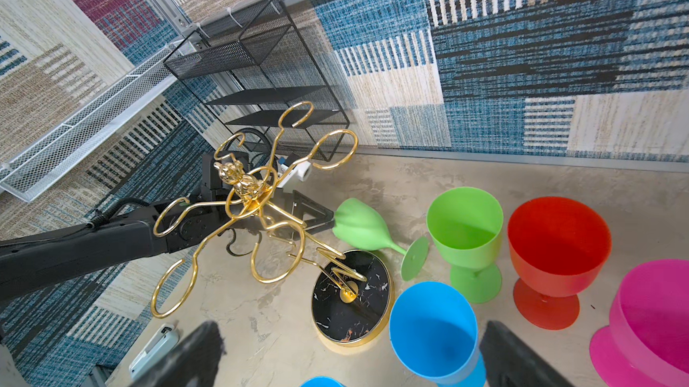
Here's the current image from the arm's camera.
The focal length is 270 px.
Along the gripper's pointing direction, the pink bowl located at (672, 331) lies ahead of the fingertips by 10 cm.
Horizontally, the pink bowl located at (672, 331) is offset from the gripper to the right.
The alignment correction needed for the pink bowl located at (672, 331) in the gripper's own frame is 29 cm right and 13 cm down.
